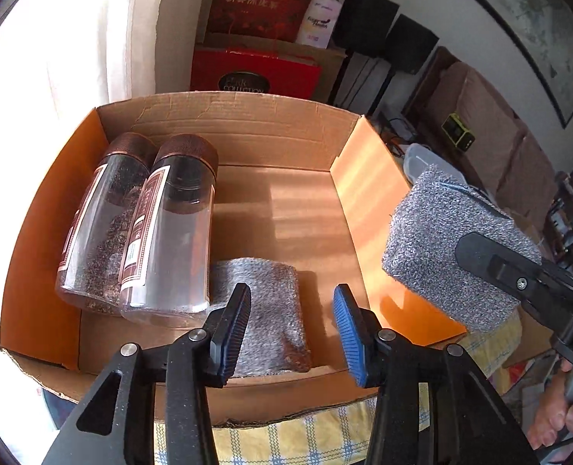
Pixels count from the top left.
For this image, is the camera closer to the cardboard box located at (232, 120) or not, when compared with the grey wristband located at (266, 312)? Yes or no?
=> no
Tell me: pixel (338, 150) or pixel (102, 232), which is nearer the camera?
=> pixel (102, 232)
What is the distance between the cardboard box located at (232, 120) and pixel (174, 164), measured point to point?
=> 93 millimetres
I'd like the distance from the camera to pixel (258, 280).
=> 173 millimetres
